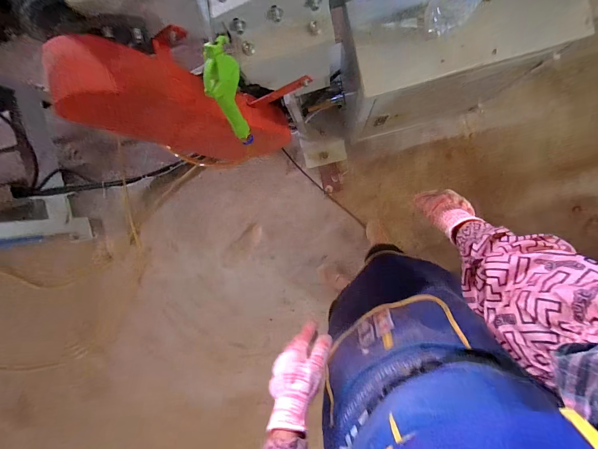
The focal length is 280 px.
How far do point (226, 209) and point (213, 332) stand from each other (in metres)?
0.60

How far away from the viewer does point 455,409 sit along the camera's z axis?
0.912 ft

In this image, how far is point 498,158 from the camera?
1110 millimetres

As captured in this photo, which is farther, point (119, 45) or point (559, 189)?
point (559, 189)

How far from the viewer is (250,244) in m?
1.27

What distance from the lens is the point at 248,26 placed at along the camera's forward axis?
1.462 feet

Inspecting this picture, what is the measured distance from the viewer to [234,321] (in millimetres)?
1324

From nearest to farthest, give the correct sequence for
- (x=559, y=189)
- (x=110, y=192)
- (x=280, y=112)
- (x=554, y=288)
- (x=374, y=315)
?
(x=554, y=288), (x=374, y=315), (x=280, y=112), (x=559, y=189), (x=110, y=192)

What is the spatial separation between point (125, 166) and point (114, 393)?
107.9 cm

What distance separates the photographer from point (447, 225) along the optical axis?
448mm

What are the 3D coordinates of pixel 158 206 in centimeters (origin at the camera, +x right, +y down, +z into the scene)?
(-64.1, -8.0, 127.9)

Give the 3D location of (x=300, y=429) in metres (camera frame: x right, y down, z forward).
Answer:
(0.002, 0.272, 0.372)

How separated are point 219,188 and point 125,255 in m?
0.54

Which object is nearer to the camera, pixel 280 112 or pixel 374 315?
pixel 374 315

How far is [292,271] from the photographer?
1.26 metres

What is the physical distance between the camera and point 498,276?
317mm

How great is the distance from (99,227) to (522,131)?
188.3cm

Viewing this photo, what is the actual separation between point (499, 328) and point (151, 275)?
4.443 feet

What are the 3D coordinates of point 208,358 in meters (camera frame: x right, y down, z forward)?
(-0.434, 0.643, 1.347)

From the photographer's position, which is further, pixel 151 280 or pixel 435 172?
pixel 151 280

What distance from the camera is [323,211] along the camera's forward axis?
1.22 meters

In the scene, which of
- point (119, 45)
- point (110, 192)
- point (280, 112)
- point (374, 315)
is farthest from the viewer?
point (110, 192)

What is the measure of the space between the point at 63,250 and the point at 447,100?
1.74m
